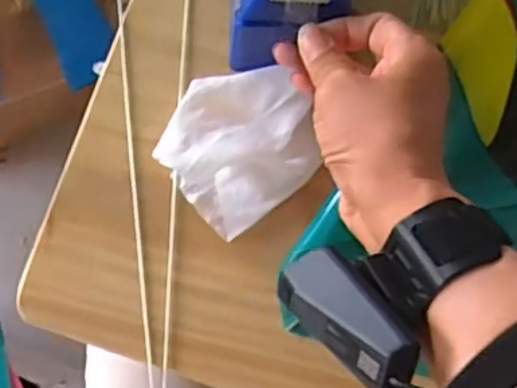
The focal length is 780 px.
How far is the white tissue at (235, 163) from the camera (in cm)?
47.2
